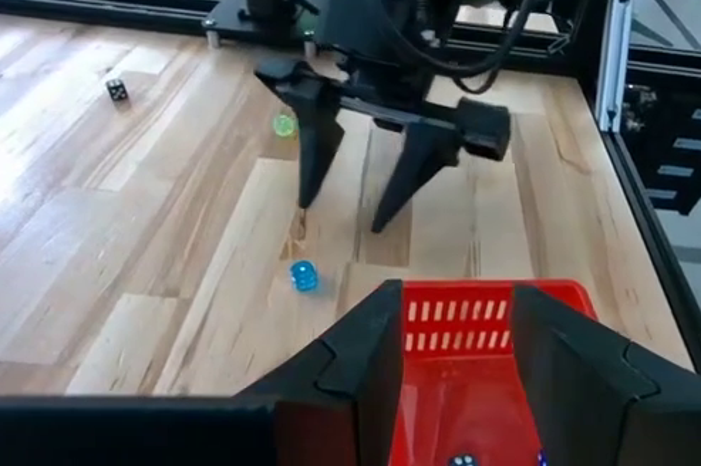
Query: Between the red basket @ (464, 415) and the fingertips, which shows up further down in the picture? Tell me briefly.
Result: In the picture, the red basket @ (464, 415) appears further down.
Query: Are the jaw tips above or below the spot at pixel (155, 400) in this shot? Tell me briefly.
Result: In the shot, the jaw tips are above the spot at pixel (155, 400).
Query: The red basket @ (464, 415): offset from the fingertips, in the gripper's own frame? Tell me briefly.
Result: Move 1.6 cm right, 12.6 cm down and 10.5 cm forward.
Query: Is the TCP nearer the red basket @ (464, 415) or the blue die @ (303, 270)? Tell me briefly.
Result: The red basket, it's closer.
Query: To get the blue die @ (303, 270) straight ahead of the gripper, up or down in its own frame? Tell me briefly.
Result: Move the gripper down.
